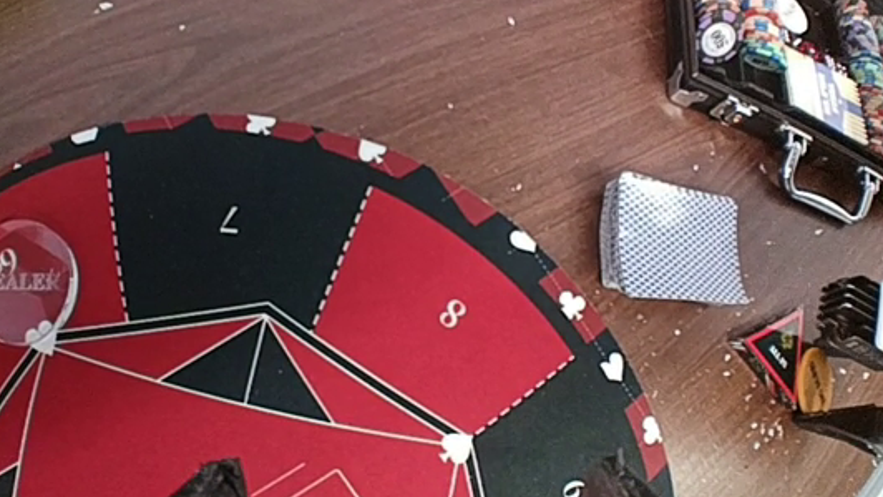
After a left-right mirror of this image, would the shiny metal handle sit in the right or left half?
left
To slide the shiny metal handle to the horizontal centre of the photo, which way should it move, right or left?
left
